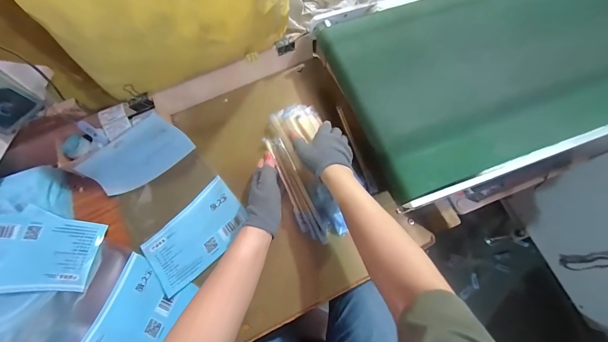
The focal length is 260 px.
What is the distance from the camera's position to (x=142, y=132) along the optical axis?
0.503 meters

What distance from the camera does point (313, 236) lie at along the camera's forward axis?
48.3 cm

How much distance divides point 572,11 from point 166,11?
2.594 feet

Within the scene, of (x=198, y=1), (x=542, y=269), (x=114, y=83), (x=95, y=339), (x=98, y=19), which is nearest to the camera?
(x=198, y=1)

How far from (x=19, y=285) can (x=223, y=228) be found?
339mm

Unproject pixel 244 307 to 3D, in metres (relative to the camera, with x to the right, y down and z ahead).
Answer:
(-0.082, 0.189, 0.358)

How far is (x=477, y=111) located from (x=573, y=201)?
1.800ft

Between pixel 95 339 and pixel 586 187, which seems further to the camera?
pixel 586 187

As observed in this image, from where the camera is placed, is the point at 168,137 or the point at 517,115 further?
the point at 168,137

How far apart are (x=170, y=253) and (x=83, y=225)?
0.547ft

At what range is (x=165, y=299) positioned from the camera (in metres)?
0.456

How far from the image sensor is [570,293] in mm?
800

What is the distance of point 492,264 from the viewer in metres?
0.922

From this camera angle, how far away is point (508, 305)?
94.5 cm

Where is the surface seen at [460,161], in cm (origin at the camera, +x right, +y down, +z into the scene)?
(25.9, -1.6, 42.9)

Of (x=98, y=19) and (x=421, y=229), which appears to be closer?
(x=98, y=19)

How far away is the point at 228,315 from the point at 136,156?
367mm

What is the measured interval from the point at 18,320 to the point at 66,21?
48.0 centimetres

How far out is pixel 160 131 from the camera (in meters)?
0.515

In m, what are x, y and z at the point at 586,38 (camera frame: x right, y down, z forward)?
(0.586, -0.276, 0.536)

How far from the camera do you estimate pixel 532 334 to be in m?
0.862

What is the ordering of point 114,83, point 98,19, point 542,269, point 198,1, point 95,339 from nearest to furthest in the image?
point 198,1, point 98,19, point 95,339, point 114,83, point 542,269

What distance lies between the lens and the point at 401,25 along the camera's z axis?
51.5 cm
